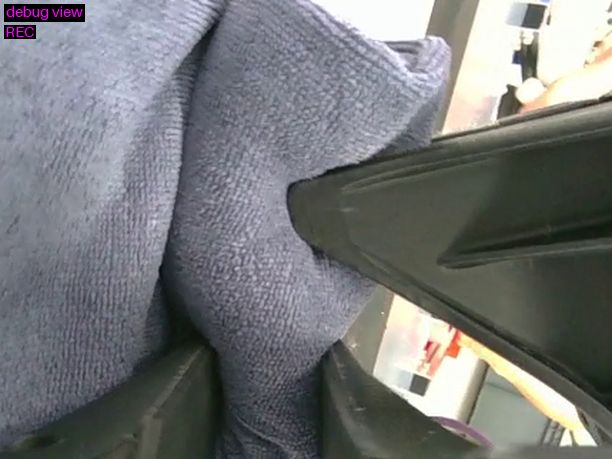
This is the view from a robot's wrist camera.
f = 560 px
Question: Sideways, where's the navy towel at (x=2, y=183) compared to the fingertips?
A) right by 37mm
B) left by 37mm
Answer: B

